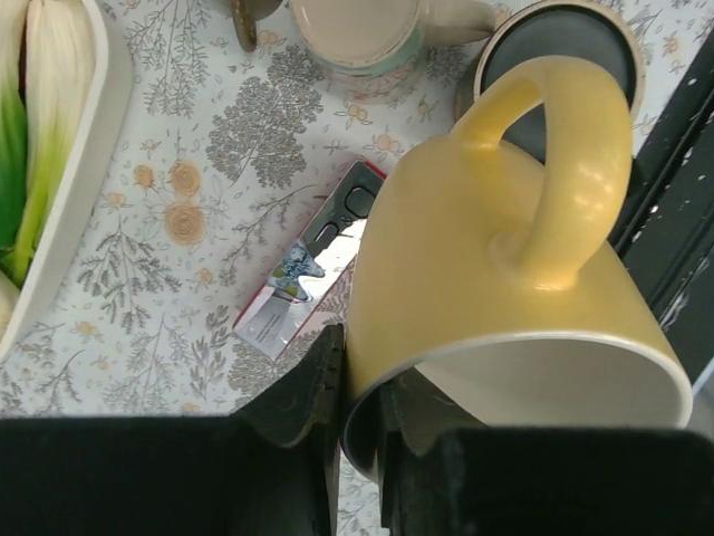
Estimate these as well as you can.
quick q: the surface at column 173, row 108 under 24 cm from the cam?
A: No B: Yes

A

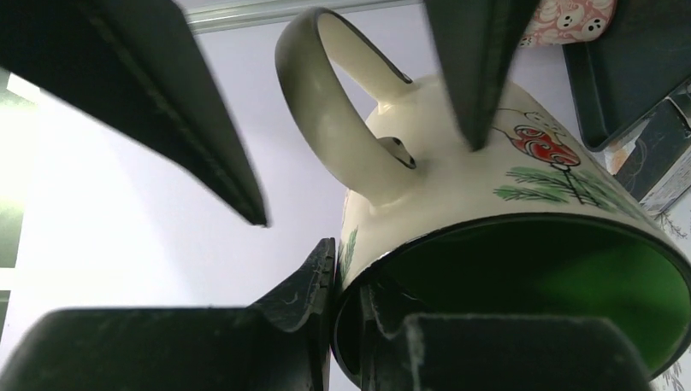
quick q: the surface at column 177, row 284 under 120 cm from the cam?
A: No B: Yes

B

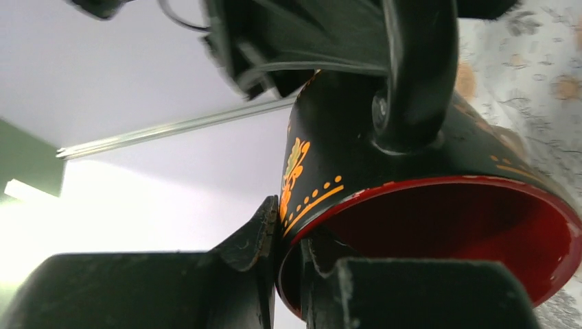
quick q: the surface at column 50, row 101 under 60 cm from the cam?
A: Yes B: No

B

